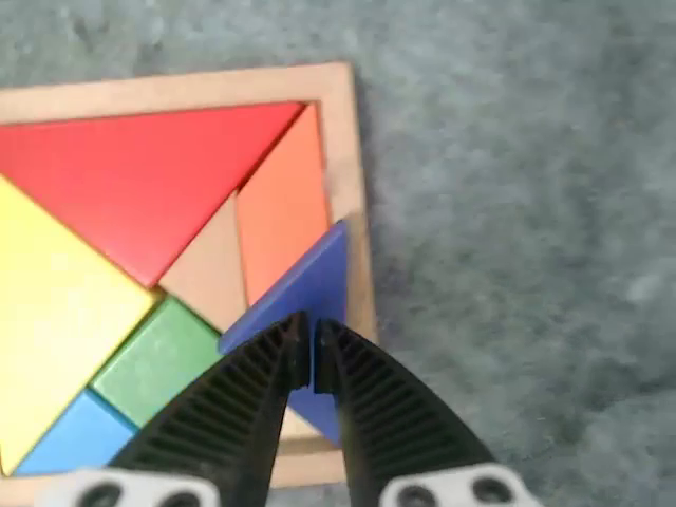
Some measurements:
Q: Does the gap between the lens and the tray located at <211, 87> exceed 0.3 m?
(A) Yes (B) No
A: B
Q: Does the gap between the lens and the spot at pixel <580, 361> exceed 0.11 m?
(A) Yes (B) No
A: A
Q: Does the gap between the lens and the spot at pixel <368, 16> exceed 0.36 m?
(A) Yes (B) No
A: B
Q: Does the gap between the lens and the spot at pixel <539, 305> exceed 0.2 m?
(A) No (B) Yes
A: A
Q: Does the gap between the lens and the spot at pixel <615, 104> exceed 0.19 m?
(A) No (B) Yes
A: A
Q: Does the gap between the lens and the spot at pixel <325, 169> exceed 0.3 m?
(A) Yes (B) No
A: B
